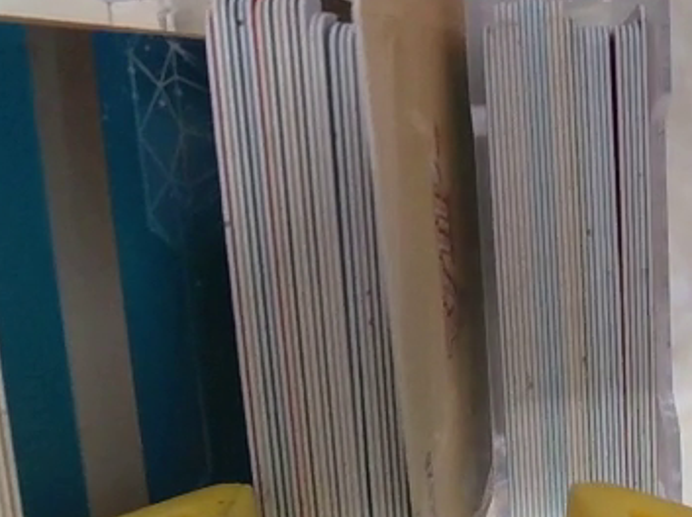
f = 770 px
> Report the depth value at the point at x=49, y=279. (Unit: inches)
approximately 3.3 inches
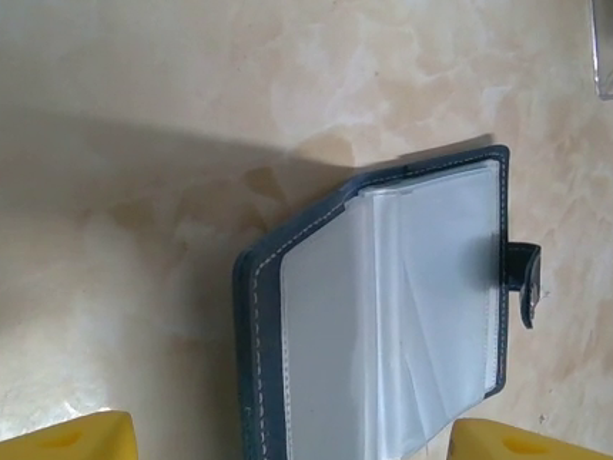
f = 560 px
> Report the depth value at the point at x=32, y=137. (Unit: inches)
approximately 4.3 inches
